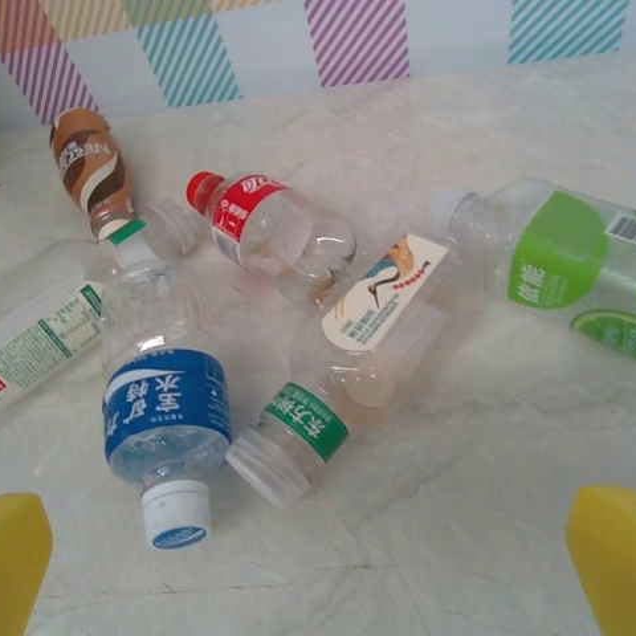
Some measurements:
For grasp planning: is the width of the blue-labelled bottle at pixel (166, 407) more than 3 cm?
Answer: Yes
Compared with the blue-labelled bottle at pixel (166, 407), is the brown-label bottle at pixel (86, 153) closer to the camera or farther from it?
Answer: farther
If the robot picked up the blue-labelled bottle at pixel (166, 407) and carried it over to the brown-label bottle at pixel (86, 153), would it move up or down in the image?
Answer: up
